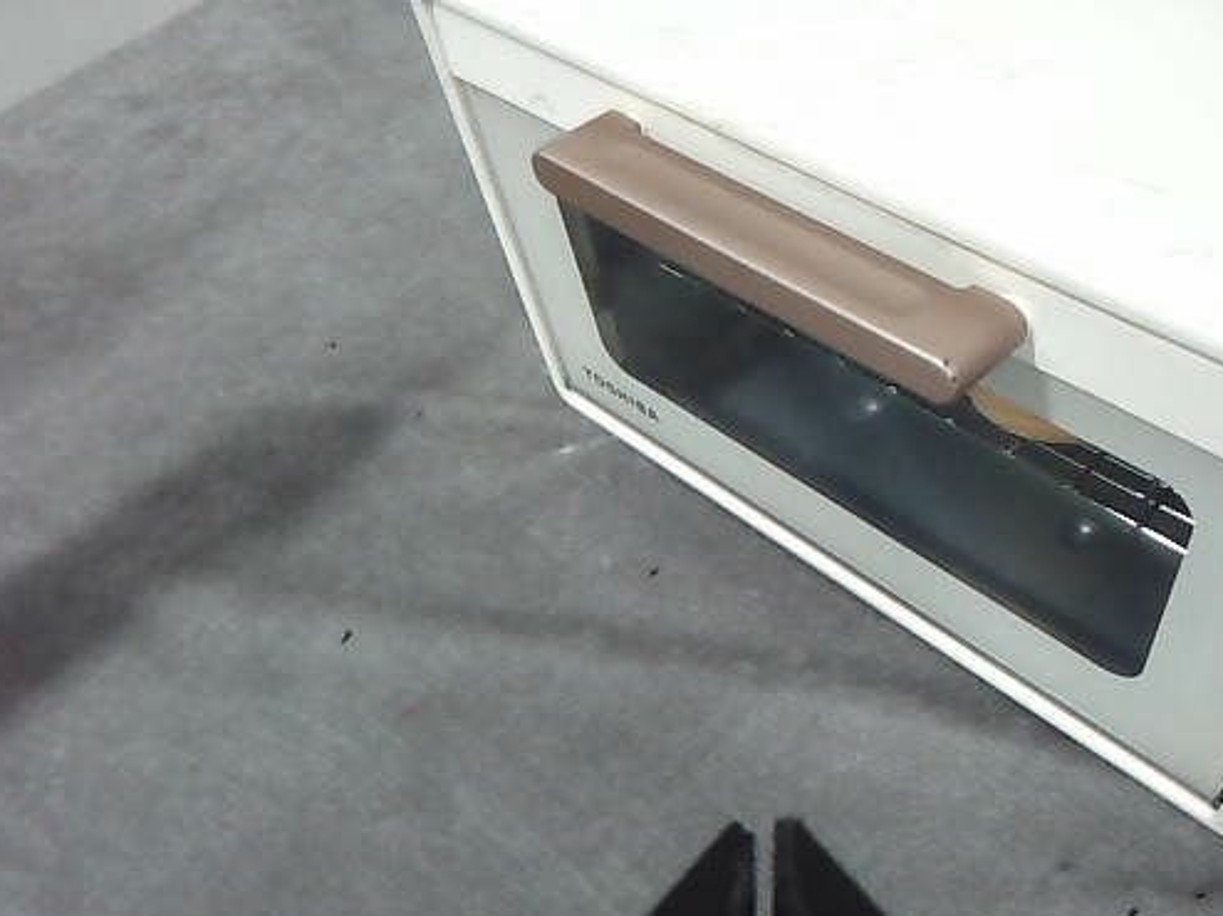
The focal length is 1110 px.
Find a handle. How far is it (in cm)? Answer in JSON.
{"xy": [932, 335], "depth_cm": 24.1}
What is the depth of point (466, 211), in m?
0.60
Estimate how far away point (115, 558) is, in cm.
48.5
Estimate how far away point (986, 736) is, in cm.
39.7
